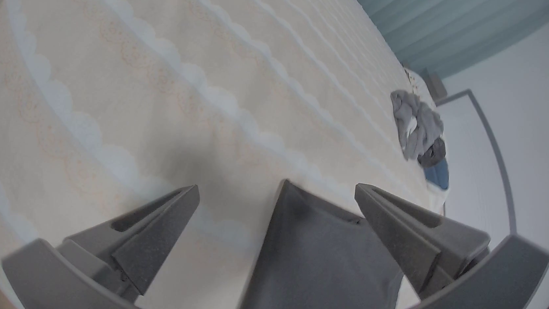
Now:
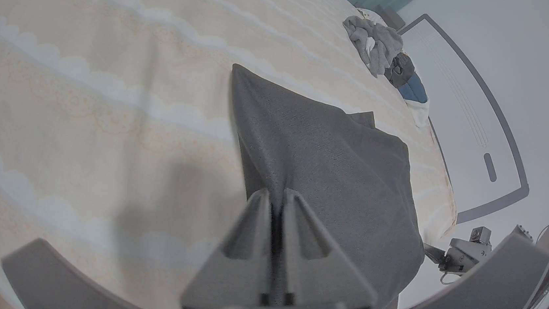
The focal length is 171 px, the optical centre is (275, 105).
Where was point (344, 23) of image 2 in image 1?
[392, 95]
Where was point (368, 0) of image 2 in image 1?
[417, 60]
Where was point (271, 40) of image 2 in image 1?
[326, 133]
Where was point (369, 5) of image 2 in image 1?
[416, 66]
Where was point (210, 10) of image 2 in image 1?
[277, 93]
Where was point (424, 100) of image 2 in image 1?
[445, 187]
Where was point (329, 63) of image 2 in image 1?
[370, 154]
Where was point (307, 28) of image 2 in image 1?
[360, 109]
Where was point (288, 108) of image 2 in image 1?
[325, 227]
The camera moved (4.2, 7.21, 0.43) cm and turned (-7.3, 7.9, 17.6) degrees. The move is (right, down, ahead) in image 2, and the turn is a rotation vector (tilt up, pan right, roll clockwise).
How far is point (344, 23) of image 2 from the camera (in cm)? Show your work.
Match in image 1: (392, 95)
Lens distortion: too large to triangulate
Estimated depth ≈ 49.6 cm
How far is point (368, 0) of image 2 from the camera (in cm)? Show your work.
Match in image 1: (417, 60)
Lens distortion: too large to triangulate
Estimated depth ≈ 135.6 cm
